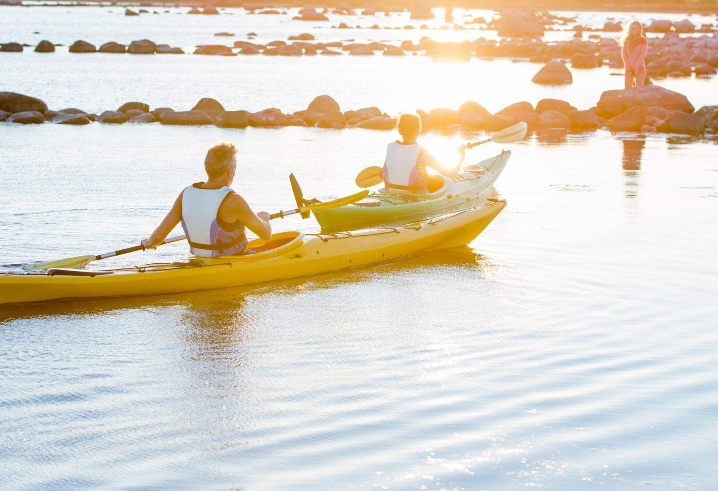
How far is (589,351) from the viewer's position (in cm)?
714

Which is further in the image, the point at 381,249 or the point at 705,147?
the point at 705,147

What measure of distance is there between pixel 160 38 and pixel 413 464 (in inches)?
1880

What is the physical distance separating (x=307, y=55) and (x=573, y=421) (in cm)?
3646

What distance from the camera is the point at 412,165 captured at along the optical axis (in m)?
10.8

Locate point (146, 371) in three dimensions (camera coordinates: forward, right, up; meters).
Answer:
(6.69, -1.36, -0.81)

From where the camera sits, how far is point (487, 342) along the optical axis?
7367 mm

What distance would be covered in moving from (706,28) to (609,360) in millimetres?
60116

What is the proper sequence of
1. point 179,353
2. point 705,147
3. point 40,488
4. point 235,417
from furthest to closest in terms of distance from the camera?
point 705,147
point 179,353
point 235,417
point 40,488

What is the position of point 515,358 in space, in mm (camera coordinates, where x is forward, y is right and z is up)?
(6987, 1048, -758)

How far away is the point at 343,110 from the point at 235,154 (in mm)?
14773

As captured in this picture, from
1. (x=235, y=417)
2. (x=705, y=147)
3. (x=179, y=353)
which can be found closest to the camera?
(x=235, y=417)

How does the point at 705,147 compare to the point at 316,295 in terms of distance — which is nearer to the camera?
the point at 316,295

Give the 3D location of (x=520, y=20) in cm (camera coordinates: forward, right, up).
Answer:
(5817, 914, 1268)

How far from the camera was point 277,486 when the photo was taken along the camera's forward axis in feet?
16.4

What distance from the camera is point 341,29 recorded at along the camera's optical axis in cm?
6297

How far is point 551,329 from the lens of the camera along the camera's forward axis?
7683 millimetres

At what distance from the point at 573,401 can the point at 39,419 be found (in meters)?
3.07

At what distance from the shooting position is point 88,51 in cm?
3992

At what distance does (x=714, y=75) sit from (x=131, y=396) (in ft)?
104

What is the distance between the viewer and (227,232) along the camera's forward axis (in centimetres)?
860

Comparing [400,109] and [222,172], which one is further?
[400,109]

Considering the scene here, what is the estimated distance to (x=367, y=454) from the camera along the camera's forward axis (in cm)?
537
